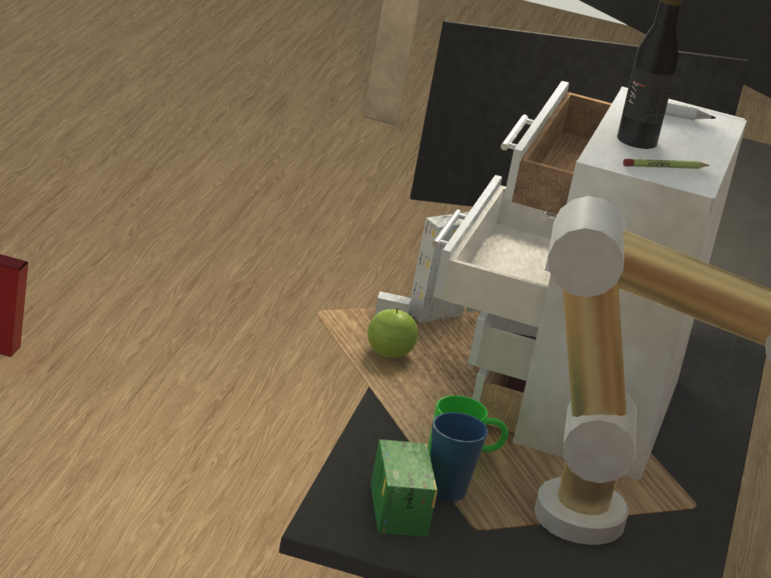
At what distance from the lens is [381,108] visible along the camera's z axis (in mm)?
6195

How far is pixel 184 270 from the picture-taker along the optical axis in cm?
511.3

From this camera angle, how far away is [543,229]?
3230 mm

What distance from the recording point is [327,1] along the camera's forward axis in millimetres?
7126

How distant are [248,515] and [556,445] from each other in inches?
51.74

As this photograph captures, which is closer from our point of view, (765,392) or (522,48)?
(522,48)

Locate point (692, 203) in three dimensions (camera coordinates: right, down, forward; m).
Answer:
(0.426, -0.119, 2.793)

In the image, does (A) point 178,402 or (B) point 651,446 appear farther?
(A) point 178,402

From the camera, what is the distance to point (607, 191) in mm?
2822

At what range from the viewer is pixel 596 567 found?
2.770 m

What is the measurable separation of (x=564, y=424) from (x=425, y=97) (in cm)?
356.7

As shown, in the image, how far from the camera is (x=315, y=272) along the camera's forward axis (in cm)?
522.3

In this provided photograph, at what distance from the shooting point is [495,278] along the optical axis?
2943mm

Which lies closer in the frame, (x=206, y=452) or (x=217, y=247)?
(x=206, y=452)

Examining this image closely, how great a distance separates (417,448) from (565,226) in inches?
15.87

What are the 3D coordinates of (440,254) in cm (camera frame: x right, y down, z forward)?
(8.9, -5.6, 327.2)

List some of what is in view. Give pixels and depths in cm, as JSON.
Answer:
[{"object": "box", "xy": [403, 488], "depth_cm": 272.5}, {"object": "pencil", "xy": [663, 163], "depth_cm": 284.7}]

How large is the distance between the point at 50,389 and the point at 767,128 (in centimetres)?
310.8
